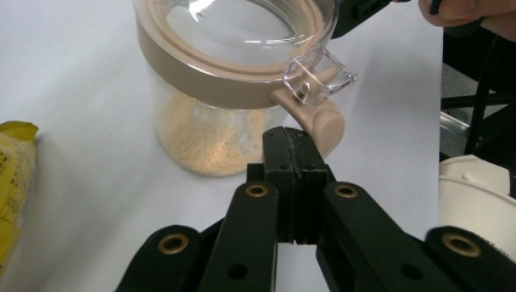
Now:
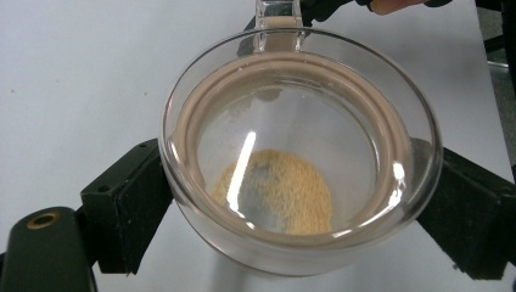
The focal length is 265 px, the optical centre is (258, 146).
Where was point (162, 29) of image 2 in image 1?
out of view
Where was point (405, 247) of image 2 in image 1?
[353, 153]
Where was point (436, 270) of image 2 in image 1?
[371, 173]
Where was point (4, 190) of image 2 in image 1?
[35, 20]
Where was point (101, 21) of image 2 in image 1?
out of view
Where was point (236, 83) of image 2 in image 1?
out of view
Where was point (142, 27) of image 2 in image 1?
out of view
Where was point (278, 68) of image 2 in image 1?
out of view
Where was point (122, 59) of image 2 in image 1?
out of view
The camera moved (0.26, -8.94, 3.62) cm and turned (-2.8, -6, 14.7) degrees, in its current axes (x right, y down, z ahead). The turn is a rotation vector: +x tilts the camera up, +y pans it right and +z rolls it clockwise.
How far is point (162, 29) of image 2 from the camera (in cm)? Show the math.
Match in image 1: out of view, so can't triangulate
Depth ≈ 23.8 cm
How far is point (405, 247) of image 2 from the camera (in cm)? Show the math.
Match in image 1: (353, 153)
Lens distortion: small
Without the rotation = (353, 153) rotated by (2.8, 6, -14.7) degrees = (383, 111)
Shift in y = 111 - 247 = -136 px
Pixels from centre = 111 - 146 = -35 px
Depth = (focal length × move down - pixels from centre × move ahead) / shift = (265 × (-8.94) - (-35) × 3.62) / (-136) = (-2369.1 - (-126.7)) / (-136) = -2242.4 / (-136) = 16.5 cm
